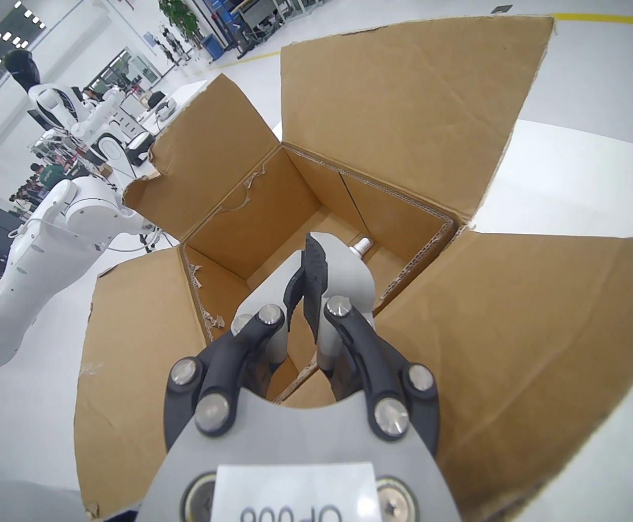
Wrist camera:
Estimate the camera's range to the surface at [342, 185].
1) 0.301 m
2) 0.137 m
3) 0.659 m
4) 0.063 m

1) 0.301 m

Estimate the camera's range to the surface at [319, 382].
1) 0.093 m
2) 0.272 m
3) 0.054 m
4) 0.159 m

4) 0.159 m

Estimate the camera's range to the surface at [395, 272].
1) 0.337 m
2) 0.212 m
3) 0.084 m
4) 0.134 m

1) 0.337 m

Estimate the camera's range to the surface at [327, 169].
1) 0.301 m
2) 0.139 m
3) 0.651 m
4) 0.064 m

1) 0.301 m

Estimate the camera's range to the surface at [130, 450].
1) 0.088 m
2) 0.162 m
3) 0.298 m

2) 0.162 m

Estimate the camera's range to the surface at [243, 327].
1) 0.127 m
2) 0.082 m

2) 0.082 m

